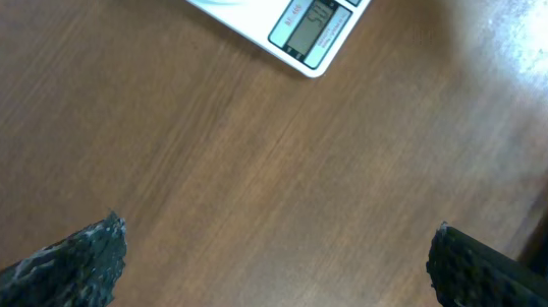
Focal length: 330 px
Input: Is the fingertip distance to the scale at (289, 0) shorter than 7 in? Write 1 for yes and 0 for no.
Output: 0
